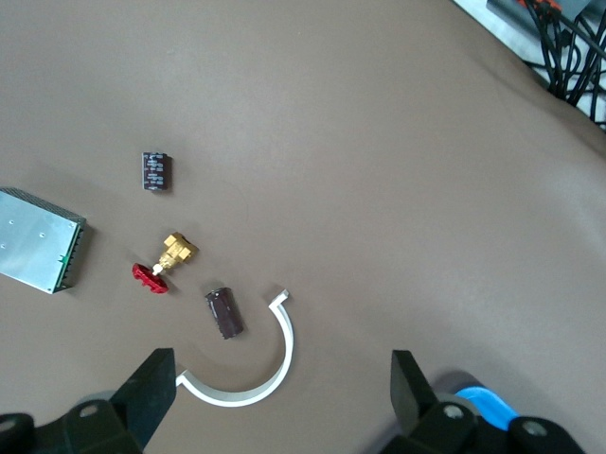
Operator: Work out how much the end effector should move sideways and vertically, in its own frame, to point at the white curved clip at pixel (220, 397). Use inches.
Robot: The sideways and vertical offset from the gripper's axis to the white curved clip at pixel (220, 397) is 4.1 in left and 7.3 in down.
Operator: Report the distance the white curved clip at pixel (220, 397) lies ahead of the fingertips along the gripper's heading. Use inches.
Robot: Roughly 11.8 in.
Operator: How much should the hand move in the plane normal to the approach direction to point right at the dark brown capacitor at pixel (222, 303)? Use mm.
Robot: The sideways and vertical offset from the gripper's axis to the dark brown capacitor at pixel (222, 303) is 97 mm left and 56 mm down.
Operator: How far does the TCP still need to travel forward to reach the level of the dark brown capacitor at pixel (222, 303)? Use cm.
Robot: Approximately 29.7 cm.
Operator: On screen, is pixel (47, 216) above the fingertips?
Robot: Yes.
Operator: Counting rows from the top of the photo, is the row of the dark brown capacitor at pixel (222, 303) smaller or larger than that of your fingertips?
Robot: The row number is smaller for the dark brown capacitor at pixel (222, 303).
